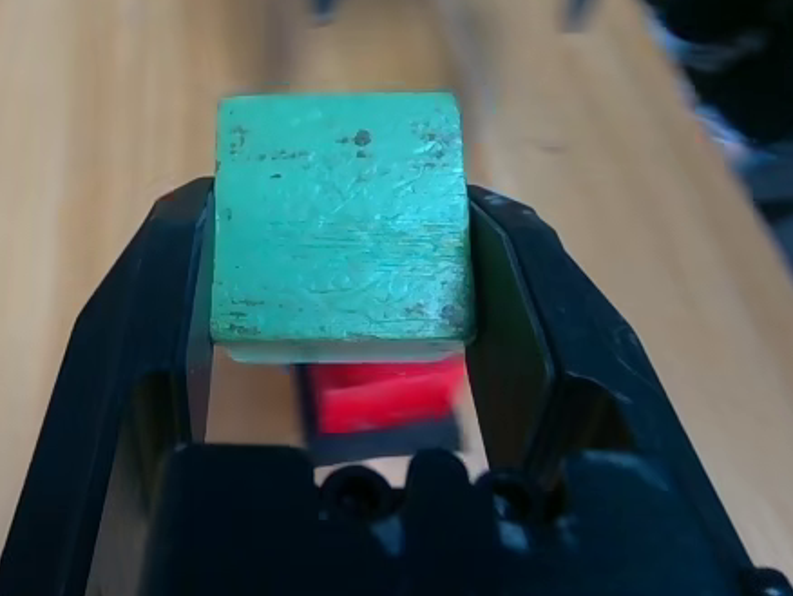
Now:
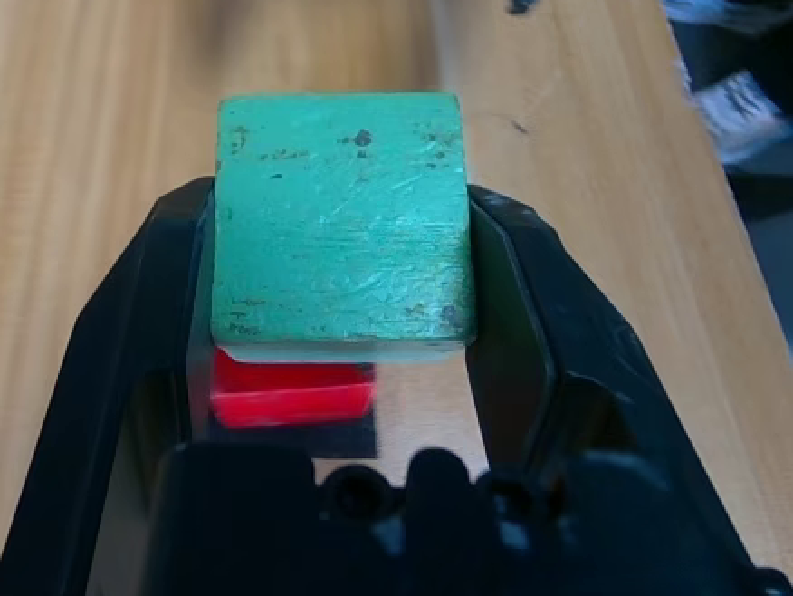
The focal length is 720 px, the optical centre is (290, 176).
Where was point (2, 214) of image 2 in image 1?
[89, 255]
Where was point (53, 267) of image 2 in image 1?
hidden
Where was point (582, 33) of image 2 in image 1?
[595, 62]
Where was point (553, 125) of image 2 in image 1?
[582, 144]
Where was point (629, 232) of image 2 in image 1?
[665, 232]
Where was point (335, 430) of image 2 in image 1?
[428, 427]
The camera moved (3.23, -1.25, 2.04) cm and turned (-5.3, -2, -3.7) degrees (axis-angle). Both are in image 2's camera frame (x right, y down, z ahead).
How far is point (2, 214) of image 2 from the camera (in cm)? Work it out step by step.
Same point in image 1: (89, 255)
Lens distortion: small
Without the rotation = (89, 255) rotated by (5.3, 2, 3.7) degrees = (114, 176)
Parallax in x = 114 - 2 = 112 px
Pixels from centre = 114 - 290 = -176 px
Depth = (focal length * move right - pixels from centre * move ahead) / parallax = (720 * 3.23 - (-176) * 2.04) / 112 = (2325.6 - (-359.04)) / 112 = 2684.64 / 112 = 24.0 cm
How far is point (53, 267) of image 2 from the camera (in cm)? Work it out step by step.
Same point in image 1: hidden, so can't triangulate
Depth by eye ≈ 22.7 cm
